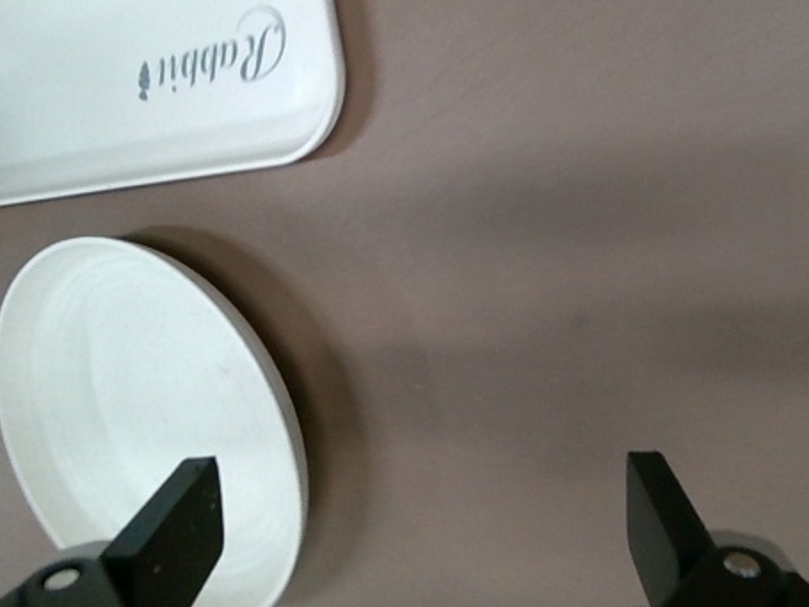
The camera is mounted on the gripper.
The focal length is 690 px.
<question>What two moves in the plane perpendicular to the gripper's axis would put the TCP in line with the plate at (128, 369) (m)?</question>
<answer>Left by 0.158 meters, down by 0.037 meters.</answer>
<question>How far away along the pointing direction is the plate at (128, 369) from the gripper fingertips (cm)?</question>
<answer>17.6 centimeters.</answer>
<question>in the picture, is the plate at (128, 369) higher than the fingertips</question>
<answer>Yes.</answer>
